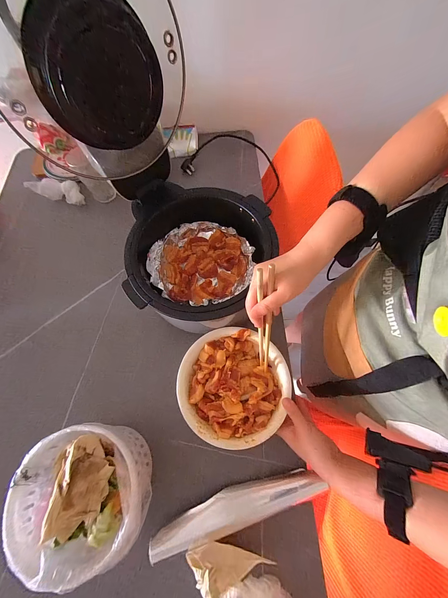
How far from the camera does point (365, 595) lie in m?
0.452

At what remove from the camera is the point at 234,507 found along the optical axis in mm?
386

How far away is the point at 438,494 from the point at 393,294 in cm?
24.8

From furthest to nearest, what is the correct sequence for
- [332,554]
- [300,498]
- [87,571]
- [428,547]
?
[332,554]
[300,498]
[87,571]
[428,547]

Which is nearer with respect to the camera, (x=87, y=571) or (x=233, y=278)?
(x=87, y=571)

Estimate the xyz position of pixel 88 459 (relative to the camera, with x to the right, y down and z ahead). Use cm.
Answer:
(-20.2, 24.0, 34.0)

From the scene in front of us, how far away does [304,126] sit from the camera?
600 mm

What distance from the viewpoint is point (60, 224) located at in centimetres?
63.5

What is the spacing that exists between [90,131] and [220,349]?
396 mm

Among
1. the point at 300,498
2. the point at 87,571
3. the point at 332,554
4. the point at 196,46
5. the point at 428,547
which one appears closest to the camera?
the point at 428,547

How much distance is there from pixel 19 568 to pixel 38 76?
1.994 feet

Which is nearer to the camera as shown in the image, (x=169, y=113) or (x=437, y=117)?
(x=437, y=117)

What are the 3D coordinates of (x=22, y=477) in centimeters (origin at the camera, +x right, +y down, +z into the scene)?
(-29.1, 25.8, 32.9)

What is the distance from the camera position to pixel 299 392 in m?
1.089

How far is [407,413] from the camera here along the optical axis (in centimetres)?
32.3

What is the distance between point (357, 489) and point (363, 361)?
168 millimetres

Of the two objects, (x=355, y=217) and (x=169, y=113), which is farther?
(x=169, y=113)

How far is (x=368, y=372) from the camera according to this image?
33.5 cm

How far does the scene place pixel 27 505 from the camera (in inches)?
13.32

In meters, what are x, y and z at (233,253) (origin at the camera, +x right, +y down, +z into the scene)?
(0.021, -0.104, 0.524)

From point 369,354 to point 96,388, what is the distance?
508mm

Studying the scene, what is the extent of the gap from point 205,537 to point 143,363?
32.7 centimetres

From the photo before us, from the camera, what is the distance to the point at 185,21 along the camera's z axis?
0.595 metres
